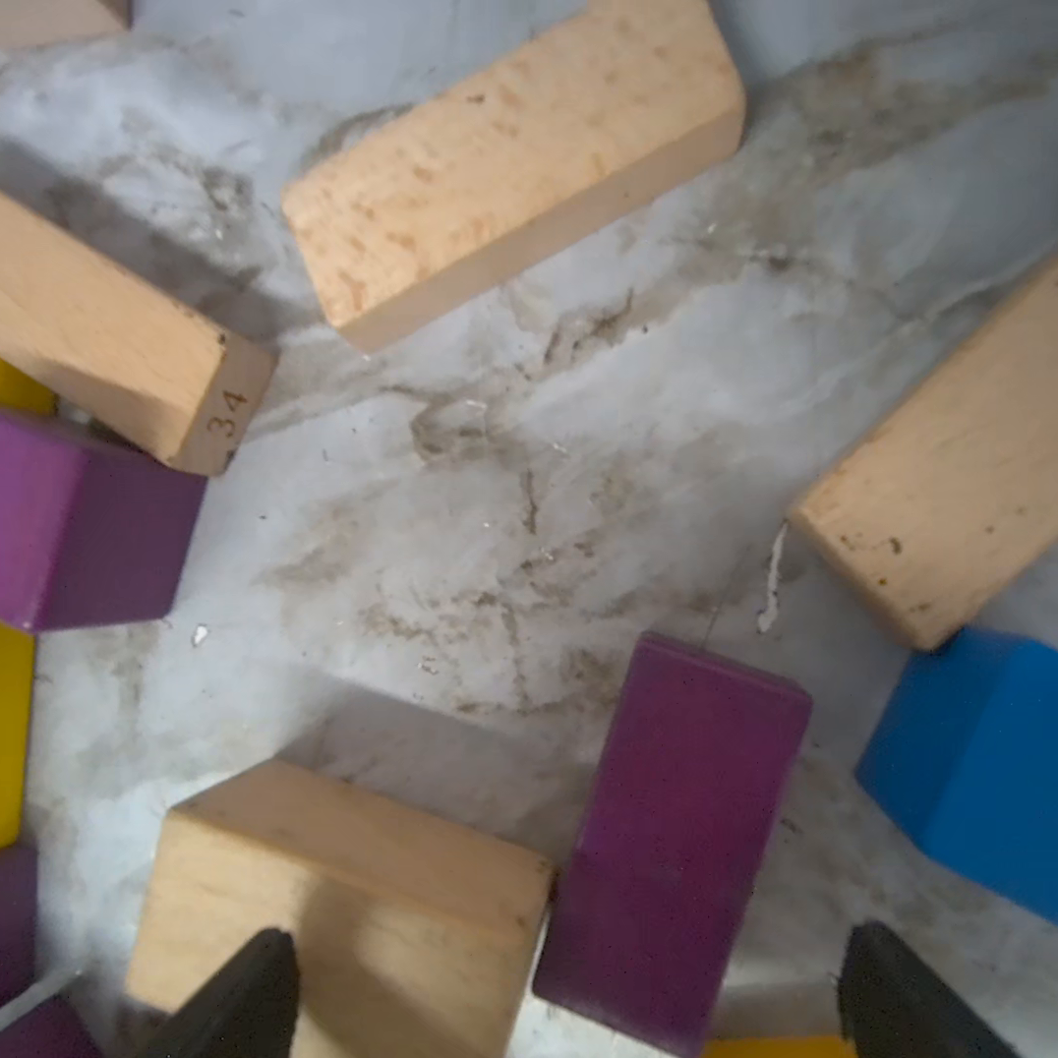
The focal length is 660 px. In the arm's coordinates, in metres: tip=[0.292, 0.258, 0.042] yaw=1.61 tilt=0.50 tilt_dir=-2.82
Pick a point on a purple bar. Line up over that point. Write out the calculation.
Purple bar: at (675, 839)
Where the gripper would land: (588, 923)
Gap right in the picture ≈ 0.014 m
Gap up in the picture ≈ 0.013 m
Picture right, in the arm's axes = (cos(yaw), sin(yaw)) = (cos(1.61), sin(1.61)) = (-0.039, 0.999)
Picture up, in the arm's axes = (-sin(yaw), cos(yaw)) = (-0.999, -0.039)
Move = gap right * picture right + gap up * picture up = 0.014 * (-0.039, 0.999) + 0.013 * (-0.999, -0.039) = (-0.014, 0.013) m
New position = tip + move = (0.292, 0.258) + (-0.014, 0.013) = (0.278, 0.271) m
Distance to move = sqrt((-0.014)^2 + 0.013^2) = 0.019 m
Already lined up (within 0.02 m)? 0.019 < 0.02, so yes
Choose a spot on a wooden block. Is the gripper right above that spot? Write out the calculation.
Wooden block: at (349, 918)
Where the gripper would land: (588, 923)
Gap right in the picture ≈ -0.034 m
Gap up in the picture ≈ 0.004 m
Picture right, in the arm's axes = (cos(yaw), sin(yaw)) = (cos(1.61), sin(1.61)) = (-0.039, 0.999)
Picture up, in the arm's axes = (-sin(yaw), cos(yaw)) = (-0.999, -0.039)
Move = gap right * picture right + gap up * picture up = -0.034 * (-0.039, 0.999) + 0.004 * (-0.999, -0.039) = (-0.003, -0.034) m
New position = tip + move = (0.292, 0.258) + (-0.003, -0.034) = (0.289, 0.224) m
Distance to move = sqrt((-0.003)^2 + (-0.034)^2) = 0.034 m
Lined up (within 0.02 m)? 0.034 >= 0.02, so no
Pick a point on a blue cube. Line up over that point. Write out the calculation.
Blue cube: at (1052, 787)
Where the gripper would land: (588, 923)
Gap right in the picture ≈ 0.061 m
Gap up in the picture ≈ 0.028 m
Picture right, in the arm's axes = (cos(yaw), sin(yaw)) = (cos(1.61), sin(1.61)) = (-0.039, 0.999)
Picture up, in the arm's axes = (-sin(yaw), cos(yaw)) = (-0.999, -0.039)
Move = gap right * picture right + gap up * picture up = 0.061 * (-0.039, 0.999) + 0.028 * (-0.999, -0.039) = (-0.030, 0.060) m
New position = tip + move = (0.292, 0.258) + (-0.030, 0.060) = (0.262, 0.318) m
Distance to move = sqrt((-0.030)^2 + 0.060^2) = 0.067 m
Already lined up (within 0.02 m)? 0.067 >= 0.02, so no
